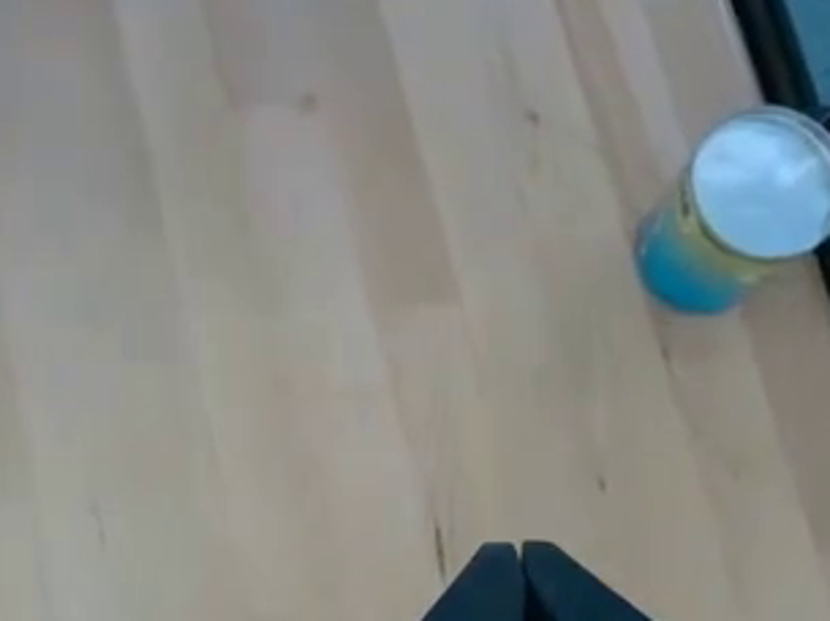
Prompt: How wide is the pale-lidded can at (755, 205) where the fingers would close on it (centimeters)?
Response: 5.8 cm, roughly.

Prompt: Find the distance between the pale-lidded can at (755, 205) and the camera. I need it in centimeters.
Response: Close to 36.8 cm.

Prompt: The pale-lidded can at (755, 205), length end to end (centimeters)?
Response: 11.1 cm end to end.

